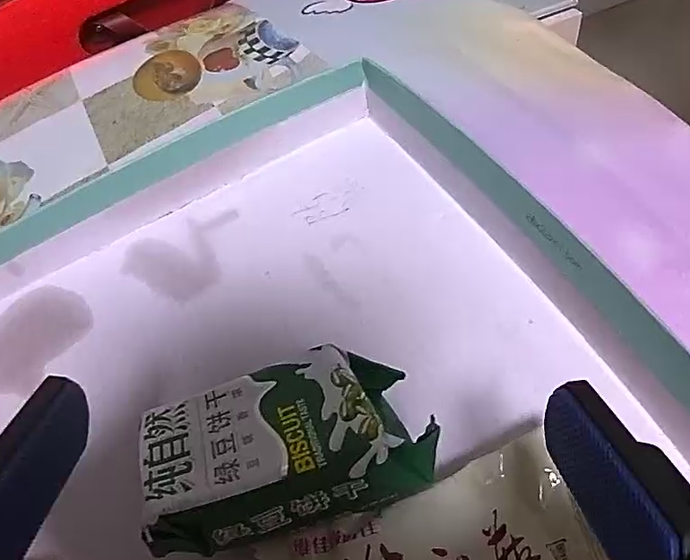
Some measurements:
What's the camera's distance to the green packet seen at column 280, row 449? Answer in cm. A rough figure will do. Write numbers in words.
twelve centimetres
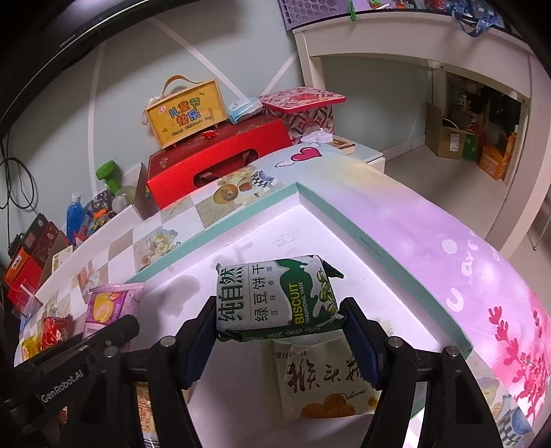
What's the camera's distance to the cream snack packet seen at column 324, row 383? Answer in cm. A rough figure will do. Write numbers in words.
eleven centimetres
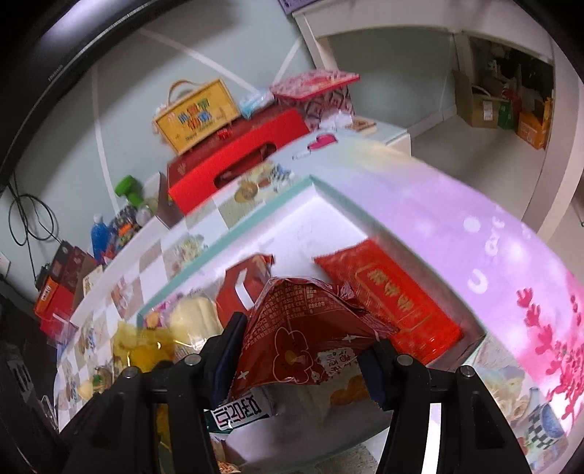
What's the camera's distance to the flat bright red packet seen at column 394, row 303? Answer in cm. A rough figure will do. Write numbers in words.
fourteen centimetres
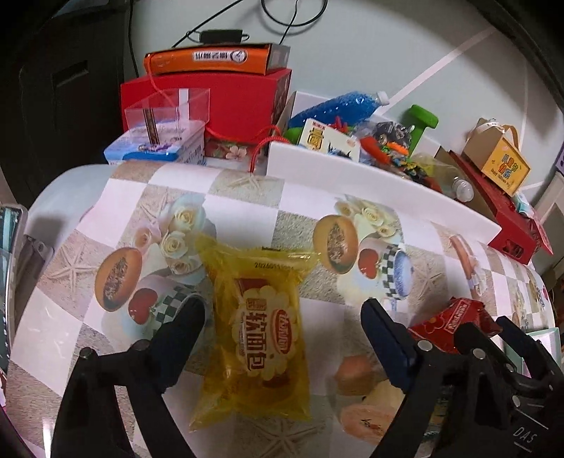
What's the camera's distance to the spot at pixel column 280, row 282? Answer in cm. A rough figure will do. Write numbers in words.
ten centimetres
